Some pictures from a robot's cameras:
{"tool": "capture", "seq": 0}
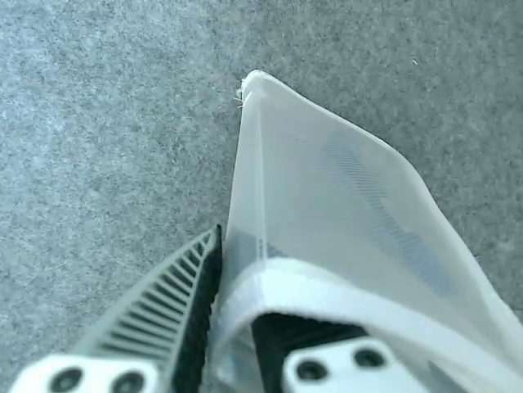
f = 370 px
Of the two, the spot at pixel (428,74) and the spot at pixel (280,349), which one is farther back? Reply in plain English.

Of the spot at pixel (428,74) and the spot at pixel (280,349), the more distant from the viewpoint is the spot at pixel (428,74).

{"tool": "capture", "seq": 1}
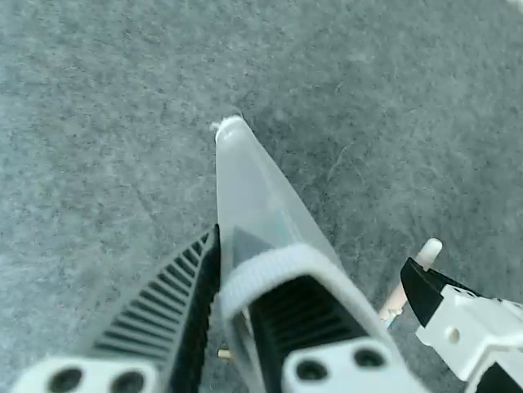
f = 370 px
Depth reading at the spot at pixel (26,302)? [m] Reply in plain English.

In camera coordinates, the spot at pixel (26,302) has a depth of 0.255 m.

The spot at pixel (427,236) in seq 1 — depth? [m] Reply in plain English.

Measured from the camera, the spot at pixel (427,236) in seq 1 is 0.326 m away.

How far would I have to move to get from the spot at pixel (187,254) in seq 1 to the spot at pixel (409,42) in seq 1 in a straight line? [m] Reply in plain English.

The segment joining the spot at pixel (187,254) in seq 1 and the spot at pixel (409,42) in seq 1 has a length of 0.301 m.

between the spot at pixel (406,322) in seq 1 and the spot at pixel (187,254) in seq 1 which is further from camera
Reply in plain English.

Given the spot at pixel (406,322) in seq 1 and the spot at pixel (187,254) in seq 1, the farther one from the lens is the spot at pixel (406,322) in seq 1.

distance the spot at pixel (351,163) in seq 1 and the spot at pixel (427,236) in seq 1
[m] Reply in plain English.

The spot at pixel (427,236) in seq 1 lies at a distance from the spot at pixel (351,163) in seq 1 of about 0.096 m.

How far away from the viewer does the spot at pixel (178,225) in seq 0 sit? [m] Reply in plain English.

Relative to the camera, the spot at pixel (178,225) in seq 0 sits at a depth of 0.253 m.

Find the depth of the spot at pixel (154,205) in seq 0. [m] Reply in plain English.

The camera sees the spot at pixel (154,205) in seq 0 at a depth of 0.248 m.

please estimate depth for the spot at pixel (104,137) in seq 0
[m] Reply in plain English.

From the lens, the spot at pixel (104,137) in seq 0 is about 0.236 m away.

